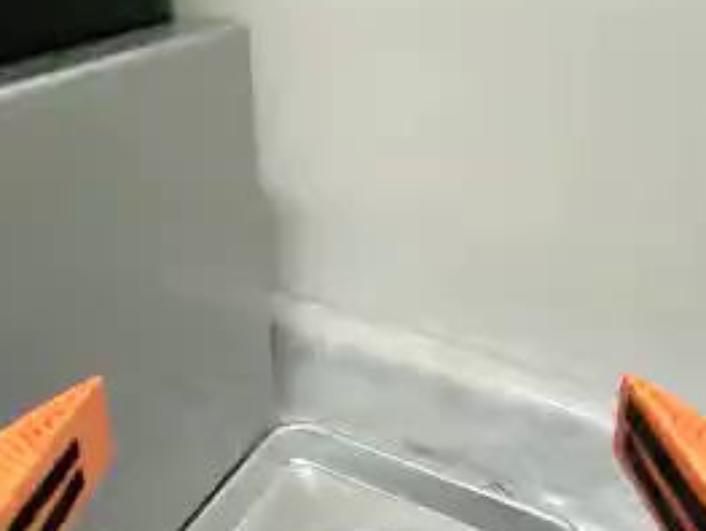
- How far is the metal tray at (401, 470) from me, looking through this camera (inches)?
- 18.6 in
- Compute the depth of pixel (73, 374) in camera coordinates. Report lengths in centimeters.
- 29.0 cm
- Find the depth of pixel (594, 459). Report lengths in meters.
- 0.425 m
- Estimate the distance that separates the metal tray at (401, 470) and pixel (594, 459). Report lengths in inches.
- 5.3 in
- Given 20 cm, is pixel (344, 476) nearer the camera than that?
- no
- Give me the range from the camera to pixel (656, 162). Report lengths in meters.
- 0.348 m
